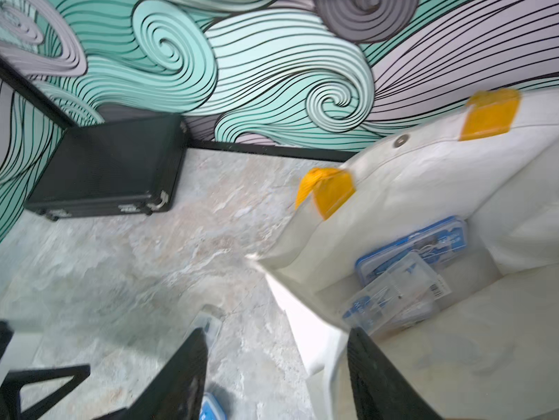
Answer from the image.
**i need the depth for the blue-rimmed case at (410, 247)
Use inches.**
The blue-rimmed case at (410, 247) sits about 12.4 in away.

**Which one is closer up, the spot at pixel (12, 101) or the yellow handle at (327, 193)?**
It's the yellow handle at (327, 193).

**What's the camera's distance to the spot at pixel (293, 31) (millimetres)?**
The camera is 333 mm from the spot at pixel (293, 31).

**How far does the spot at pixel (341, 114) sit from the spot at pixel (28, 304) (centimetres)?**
Around 65.3 cm.

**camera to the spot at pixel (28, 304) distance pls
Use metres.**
I'd estimate 0.416 m.

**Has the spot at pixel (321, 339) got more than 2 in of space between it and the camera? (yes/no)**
Yes.

